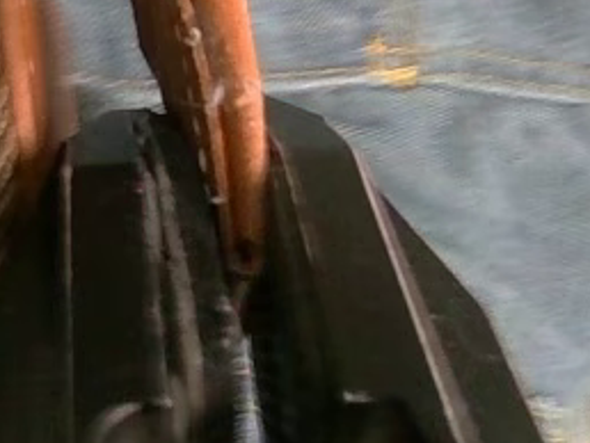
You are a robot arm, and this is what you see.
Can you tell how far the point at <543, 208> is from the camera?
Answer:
roughly 251 mm
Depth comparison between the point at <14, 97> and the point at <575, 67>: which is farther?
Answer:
the point at <575, 67>
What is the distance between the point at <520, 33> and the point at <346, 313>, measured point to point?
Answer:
roughly 203 mm
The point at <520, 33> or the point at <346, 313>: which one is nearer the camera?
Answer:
the point at <346, 313>
